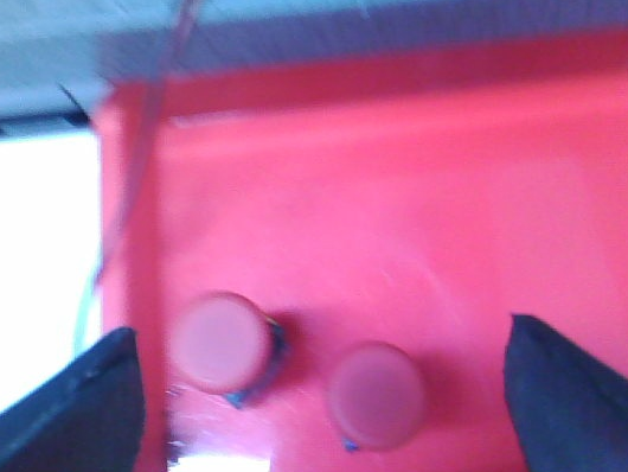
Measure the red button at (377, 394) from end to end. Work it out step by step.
Physical size ≈ 3.7 cm
Opposite edges: (377, 343), (377, 448)
Size in the image = 448 - 343 = 105 px
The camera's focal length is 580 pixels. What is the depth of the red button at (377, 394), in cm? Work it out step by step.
Distance = focal length · physical size / size in the image = 580 · 3.7 / 105 = 20.4 cm
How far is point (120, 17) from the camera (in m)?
0.25
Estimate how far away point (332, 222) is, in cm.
31.5
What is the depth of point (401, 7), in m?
0.25
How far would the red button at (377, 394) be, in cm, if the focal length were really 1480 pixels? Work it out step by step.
Distance = focal length · physical size / size in the image = 1480 · 3.7 / 105 = 52.2 cm
